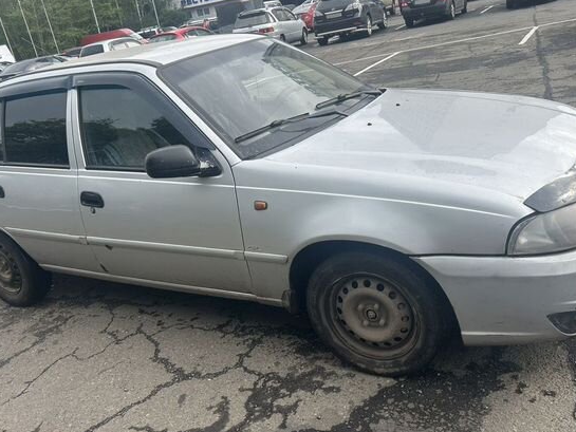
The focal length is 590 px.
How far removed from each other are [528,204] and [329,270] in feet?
3.17

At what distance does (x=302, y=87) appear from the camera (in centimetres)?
372

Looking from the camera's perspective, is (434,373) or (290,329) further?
(290,329)

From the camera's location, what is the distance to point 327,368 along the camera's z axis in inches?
124

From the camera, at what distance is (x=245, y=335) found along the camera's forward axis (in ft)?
11.8

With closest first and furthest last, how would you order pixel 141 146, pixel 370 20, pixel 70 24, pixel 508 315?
pixel 508 315
pixel 141 146
pixel 370 20
pixel 70 24

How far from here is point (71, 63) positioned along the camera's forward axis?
3969mm

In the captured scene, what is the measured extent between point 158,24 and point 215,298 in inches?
2425

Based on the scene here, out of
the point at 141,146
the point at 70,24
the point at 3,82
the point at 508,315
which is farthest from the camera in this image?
the point at 70,24

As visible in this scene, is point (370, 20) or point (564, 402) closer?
point (564, 402)

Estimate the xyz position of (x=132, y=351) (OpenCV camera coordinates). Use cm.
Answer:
(-97, 84, 368)

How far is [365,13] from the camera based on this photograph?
2011 cm

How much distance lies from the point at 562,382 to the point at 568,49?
9416 millimetres

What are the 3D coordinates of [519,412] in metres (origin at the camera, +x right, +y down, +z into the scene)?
(1.02, 0.86, 2.59)

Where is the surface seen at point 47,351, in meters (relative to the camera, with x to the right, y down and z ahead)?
(-1.58, 0.89, 3.88)

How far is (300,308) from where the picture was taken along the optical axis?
320cm

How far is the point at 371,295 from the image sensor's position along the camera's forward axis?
2.83 meters

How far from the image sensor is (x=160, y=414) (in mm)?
3025

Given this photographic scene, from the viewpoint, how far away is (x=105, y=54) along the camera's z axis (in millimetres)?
4141

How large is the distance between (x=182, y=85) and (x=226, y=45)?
67 centimetres

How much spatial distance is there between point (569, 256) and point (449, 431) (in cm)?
90

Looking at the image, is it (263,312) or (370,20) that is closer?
(263,312)

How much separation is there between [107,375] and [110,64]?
1.87 m
